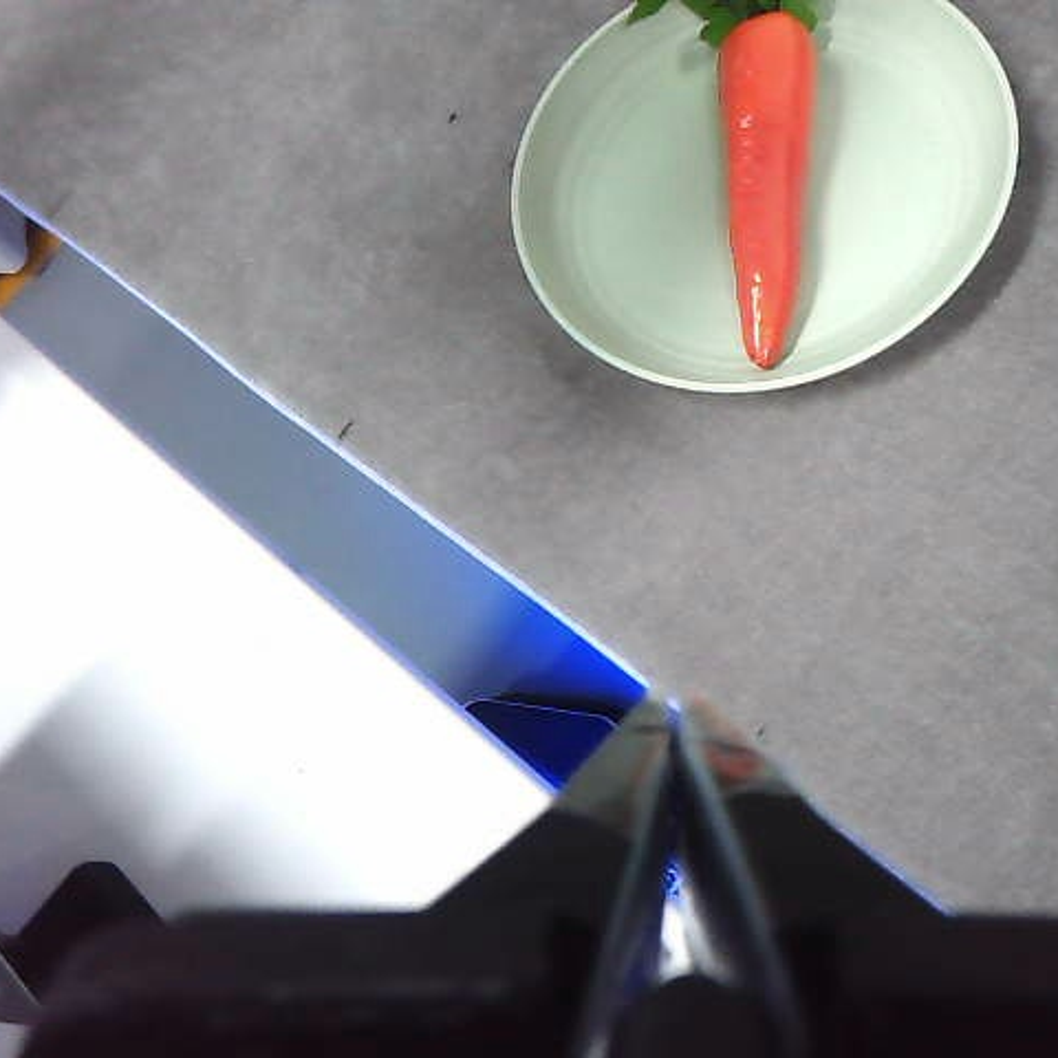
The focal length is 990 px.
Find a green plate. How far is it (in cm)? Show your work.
Position in the image: (618, 177)
Opposite edges: (512, 199), (1008, 193)
Span in the image = sqrt((1008 - 512)^2 + (199 - 193)^2) = 496 px
True span ≈ 19.4 cm
Distance from the camera = focal length * true span / span in the image = 990 * 19.4 / 496 = 38.7 cm
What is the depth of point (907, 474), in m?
0.364
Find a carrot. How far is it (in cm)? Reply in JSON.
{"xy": [763, 42], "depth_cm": 38.2}
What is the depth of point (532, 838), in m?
0.091
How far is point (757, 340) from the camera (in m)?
0.375
